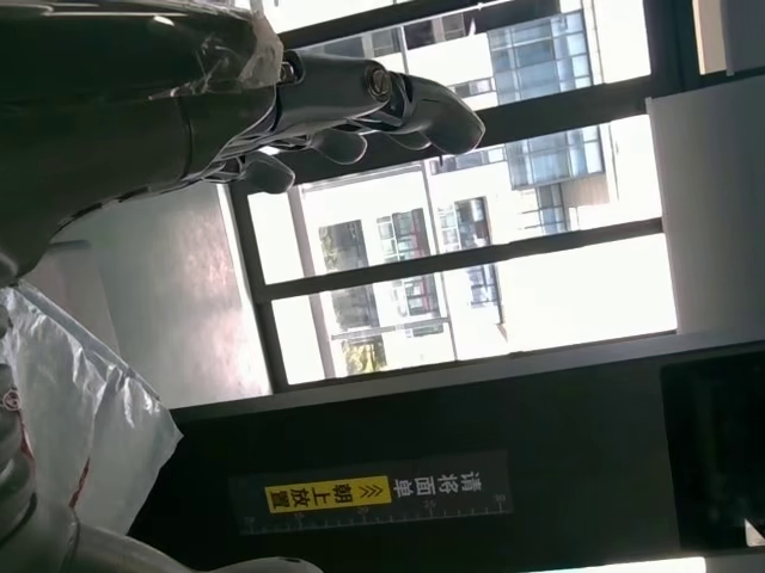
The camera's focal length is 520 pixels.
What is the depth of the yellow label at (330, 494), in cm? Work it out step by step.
True size ≈ 8.1 cm
Edge pixels: (266, 500), (390, 489)
Size in pixels = √((390 - 266)² + (500 - 489)²) = 124 px
Distance from the camera = focal length × true size / size in pixels = 520 × 8.1 / 124 = 34.0 cm
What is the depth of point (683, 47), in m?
1.991
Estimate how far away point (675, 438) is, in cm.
28.7
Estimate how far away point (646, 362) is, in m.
0.285
